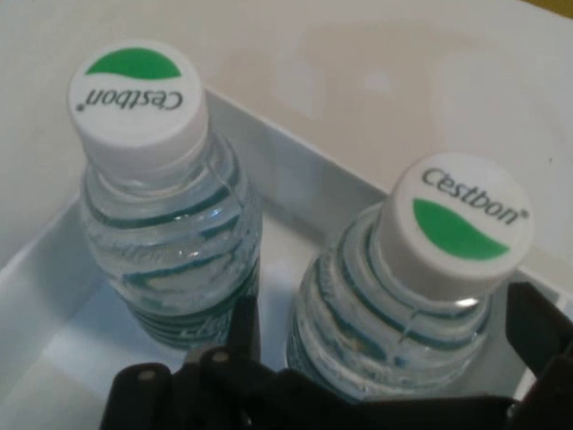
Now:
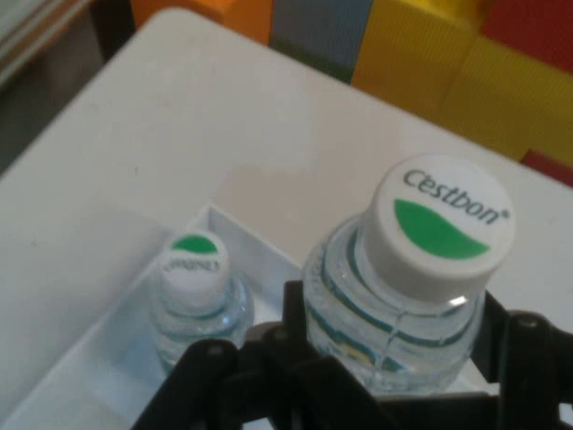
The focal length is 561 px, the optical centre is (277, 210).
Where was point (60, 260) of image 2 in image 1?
out of view
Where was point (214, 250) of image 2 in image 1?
[175, 75]
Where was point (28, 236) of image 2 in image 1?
out of view
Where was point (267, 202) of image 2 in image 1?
[273, 96]
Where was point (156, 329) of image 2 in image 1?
[100, 247]
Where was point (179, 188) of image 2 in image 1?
hidden
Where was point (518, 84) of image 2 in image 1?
out of view
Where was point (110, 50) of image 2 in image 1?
out of view
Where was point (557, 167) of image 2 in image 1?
out of view
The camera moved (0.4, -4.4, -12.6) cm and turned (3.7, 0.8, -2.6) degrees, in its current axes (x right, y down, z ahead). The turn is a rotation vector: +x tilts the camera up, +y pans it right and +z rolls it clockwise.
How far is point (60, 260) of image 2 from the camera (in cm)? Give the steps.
In image 1: out of view, so can't triangulate
Depth by eye ~ 46.3 cm
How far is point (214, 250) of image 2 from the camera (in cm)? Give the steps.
In image 1: (175, 75)
Lens distortion: small
With the camera's turn undone = (175, 75) rotated by (-3.7, -0.8, 2.6) degrees = (174, 108)
Shift in y = 108 - 250 = -142 px
Pixels from centre = 108 - 210 = -102 px
Depth = (focal length * move down - pixels from centre * move ahead) / shift = (561 * (-4.4) - (-102) * (-12.6)) / (-142) = (-2468.4 - 1285.2) / (-142) = -3753.6 / (-142) = 26.4 cm
